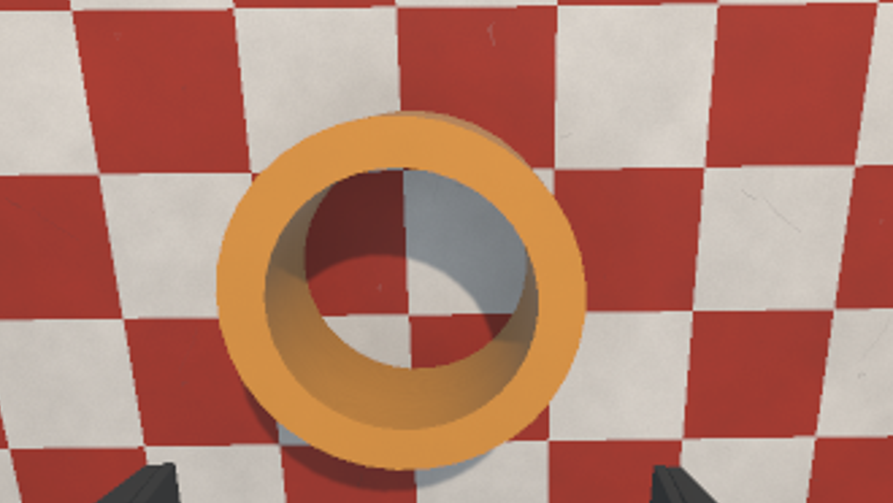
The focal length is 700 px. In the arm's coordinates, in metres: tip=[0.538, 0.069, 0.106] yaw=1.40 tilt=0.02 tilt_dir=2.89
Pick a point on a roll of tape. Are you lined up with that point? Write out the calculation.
Roll of tape: at (363, 388)
Where the gripper would land: (443, 300)
Error right in the image ≈ -0.025 m
Error up in the image ≈ -0.022 m
Image right, in the arm's axes = (cos(yaw), sin(yaw)) = (cos(1.40), sin(1.40)) = (0.170, 0.985)
Image up, in the arm's axes = (-sin(yaw), cos(yaw)) = (-0.985, 0.170)
Move = error right * image right + error up * image up = -0.025 * (0.170, 0.985) + (-0.022) * (-0.985, 0.170) = (0.017, -0.028) m
New position = tip + move = (0.538, 0.069) + (0.017, -0.028) = (0.555, 0.041) m
Length of the move = sqrt(0.017^2 + (-0.028)^2) = 0.033 m
Lined up (within 0.02 m)? 0.033 >= 0.02, so no
